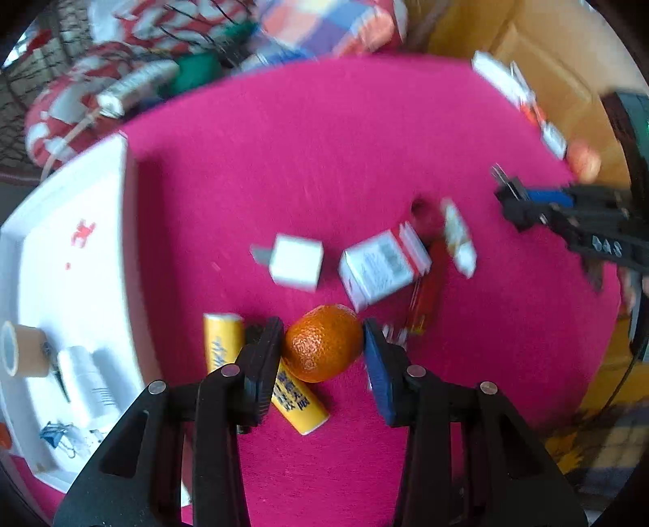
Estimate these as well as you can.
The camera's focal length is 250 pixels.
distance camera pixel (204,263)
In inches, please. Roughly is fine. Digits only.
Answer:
7
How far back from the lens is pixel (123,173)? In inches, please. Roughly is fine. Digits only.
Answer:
6
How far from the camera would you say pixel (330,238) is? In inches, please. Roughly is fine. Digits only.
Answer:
7
